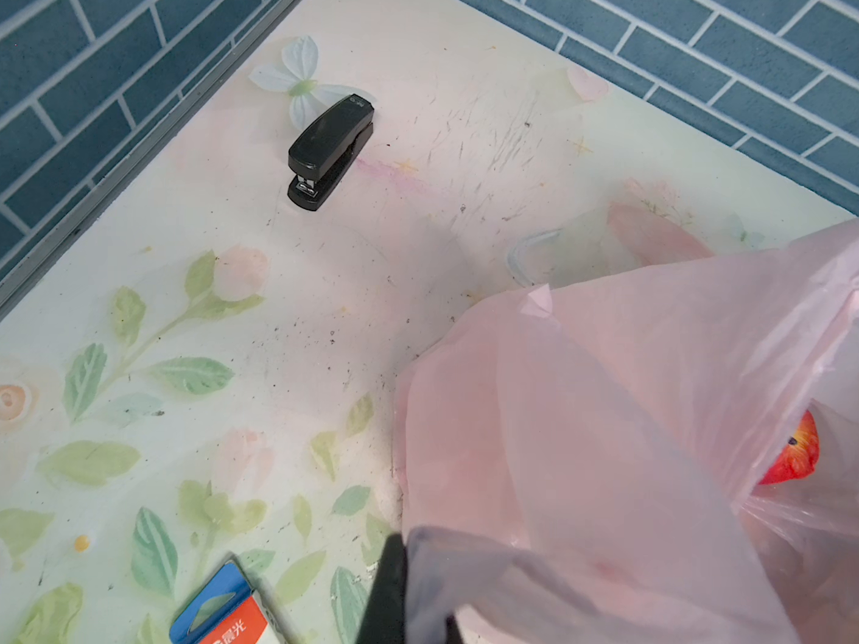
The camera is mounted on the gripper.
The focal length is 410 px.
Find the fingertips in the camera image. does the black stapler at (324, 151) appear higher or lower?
Higher.
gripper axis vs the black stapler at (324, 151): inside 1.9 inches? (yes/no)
No.
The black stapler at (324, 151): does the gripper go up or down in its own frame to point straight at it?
Up.
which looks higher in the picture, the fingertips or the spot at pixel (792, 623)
The fingertips.
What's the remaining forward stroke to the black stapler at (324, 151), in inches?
11.1 inches.
